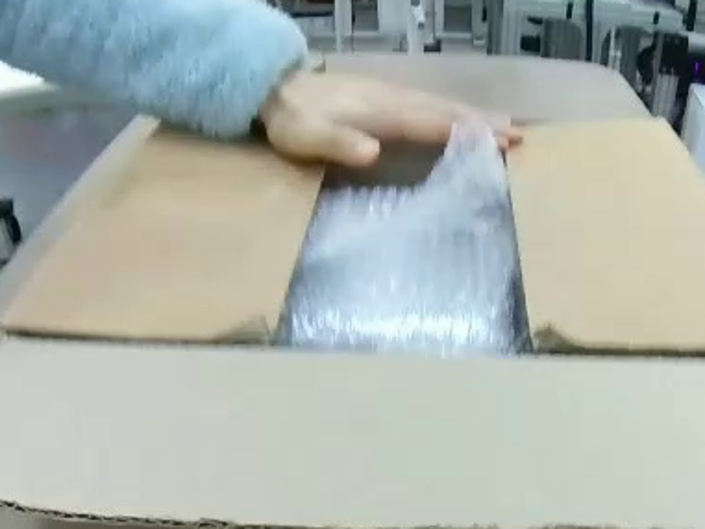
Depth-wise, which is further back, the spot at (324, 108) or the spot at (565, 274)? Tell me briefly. The more distant is the spot at (324, 108).
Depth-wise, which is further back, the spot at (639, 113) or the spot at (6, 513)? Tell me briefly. The more distant is the spot at (639, 113).
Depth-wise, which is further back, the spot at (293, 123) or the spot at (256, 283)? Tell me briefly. The more distant is the spot at (293, 123).
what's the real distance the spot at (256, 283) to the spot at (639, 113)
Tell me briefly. approx 59.5 centimetres
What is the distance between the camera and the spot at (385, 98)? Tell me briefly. It's 39.5 centimetres away.
